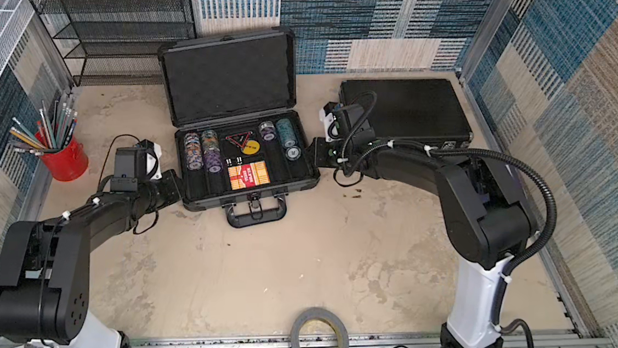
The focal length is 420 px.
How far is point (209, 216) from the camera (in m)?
0.951
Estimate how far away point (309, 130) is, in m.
1.082
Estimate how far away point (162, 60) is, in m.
0.948
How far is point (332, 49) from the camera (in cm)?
120.5
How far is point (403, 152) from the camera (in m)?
0.683
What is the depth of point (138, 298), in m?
0.847
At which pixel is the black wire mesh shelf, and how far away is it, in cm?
(85, 1), 106.2 cm
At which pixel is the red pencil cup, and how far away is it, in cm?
(73, 158), 96.6 cm
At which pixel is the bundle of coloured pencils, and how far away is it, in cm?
(54, 129), 98.1 cm
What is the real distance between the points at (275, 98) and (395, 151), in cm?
40.8
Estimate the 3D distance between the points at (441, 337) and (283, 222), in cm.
37.3
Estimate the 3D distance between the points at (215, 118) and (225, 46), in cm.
19.9
